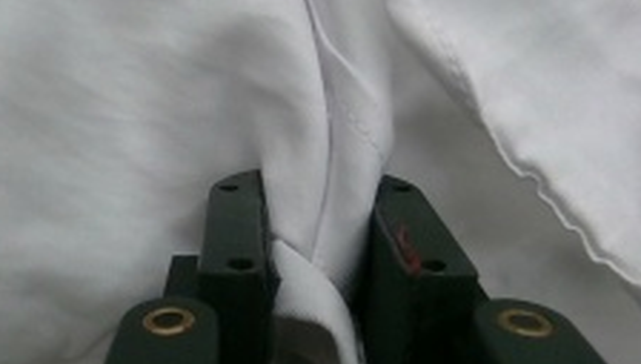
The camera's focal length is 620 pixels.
Q1. How far apart are the surface at (467, 290) and the surface at (90, 325) in real space, point to point?
A1. 0.066 m

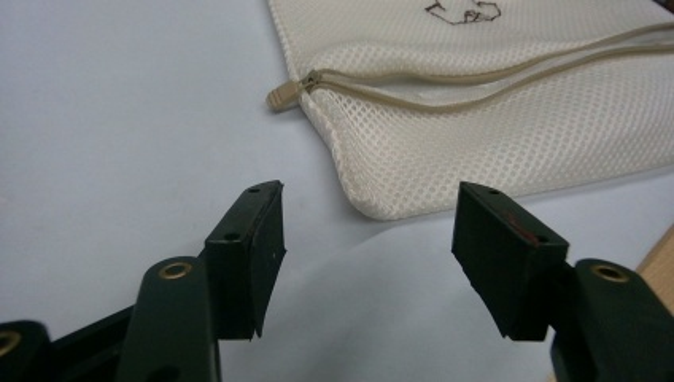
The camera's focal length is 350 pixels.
Q2. How far apart are the surface at (11, 237) and the surface at (352, 260) in real space, point to point?
A2. 0.117 m

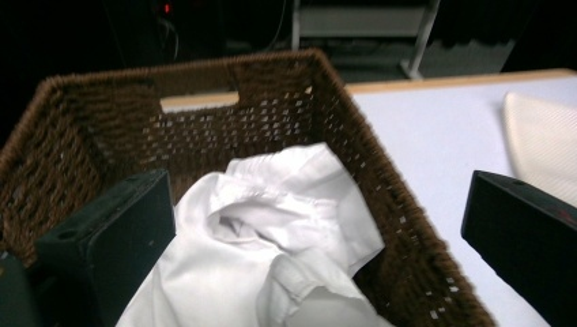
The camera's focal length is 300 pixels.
Q3. How far apart are the surface at (350, 90) and the surface at (442, 145) in real space, point to point?
A3. 0.175 m

